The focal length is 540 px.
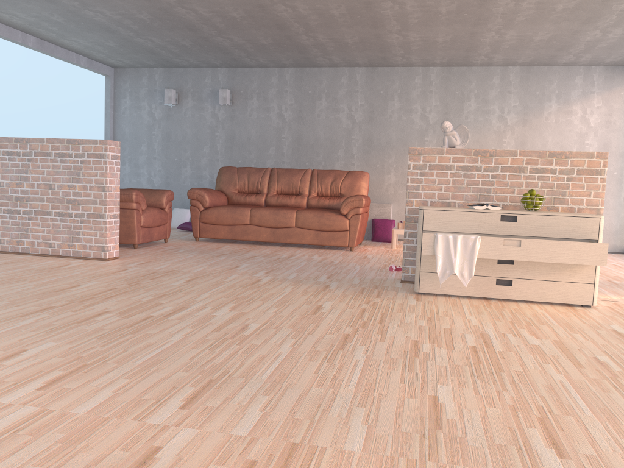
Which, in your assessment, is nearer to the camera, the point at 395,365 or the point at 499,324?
the point at 395,365

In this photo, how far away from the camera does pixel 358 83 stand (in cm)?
779

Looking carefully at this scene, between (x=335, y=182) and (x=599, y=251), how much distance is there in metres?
3.98

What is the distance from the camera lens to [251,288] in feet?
12.3

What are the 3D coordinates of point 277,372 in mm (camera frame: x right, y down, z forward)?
(-133, 534, 2081)

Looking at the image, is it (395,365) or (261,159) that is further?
(261,159)

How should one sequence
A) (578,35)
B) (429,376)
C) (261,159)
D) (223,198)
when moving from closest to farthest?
(429,376)
(578,35)
(223,198)
(261,159)

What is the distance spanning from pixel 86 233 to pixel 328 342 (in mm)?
3111

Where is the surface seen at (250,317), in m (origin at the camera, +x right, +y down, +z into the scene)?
(-0.33, 0.45, 2.93)

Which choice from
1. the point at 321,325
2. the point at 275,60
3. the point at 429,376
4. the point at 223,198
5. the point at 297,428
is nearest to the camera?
the point at 297,428

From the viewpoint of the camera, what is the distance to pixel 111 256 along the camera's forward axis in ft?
15.8

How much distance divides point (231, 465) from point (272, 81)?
727 cm

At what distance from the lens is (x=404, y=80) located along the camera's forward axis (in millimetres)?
7661

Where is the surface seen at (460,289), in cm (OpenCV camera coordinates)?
(102, 38, 371)

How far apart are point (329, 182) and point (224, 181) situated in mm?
1425

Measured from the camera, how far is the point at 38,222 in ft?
16.0

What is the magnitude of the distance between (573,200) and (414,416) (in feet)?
9.33

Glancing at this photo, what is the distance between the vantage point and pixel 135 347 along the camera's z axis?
2329 millimetres

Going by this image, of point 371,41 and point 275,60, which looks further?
point 275,60

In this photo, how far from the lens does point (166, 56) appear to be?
763 cm

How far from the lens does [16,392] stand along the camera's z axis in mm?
1791

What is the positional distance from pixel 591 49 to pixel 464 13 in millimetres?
2079

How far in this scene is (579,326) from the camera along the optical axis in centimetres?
302
